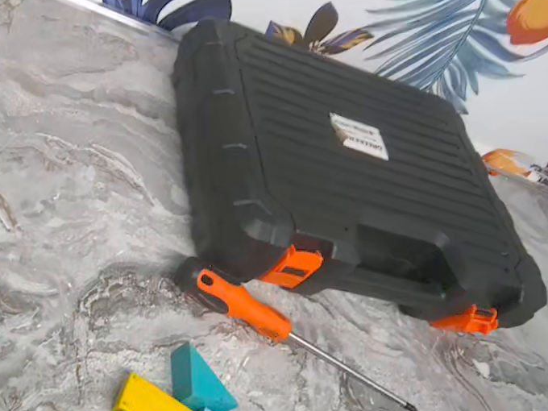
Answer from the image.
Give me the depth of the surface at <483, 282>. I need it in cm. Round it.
approx. 60 cm
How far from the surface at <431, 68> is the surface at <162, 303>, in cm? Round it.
approx. 54 cm
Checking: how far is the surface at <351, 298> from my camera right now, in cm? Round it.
approx. 61 cm
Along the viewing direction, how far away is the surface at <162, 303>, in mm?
approx. 459 mm
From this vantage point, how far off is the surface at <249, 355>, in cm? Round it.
approx. 49 cm
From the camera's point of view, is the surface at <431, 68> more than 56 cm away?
yes
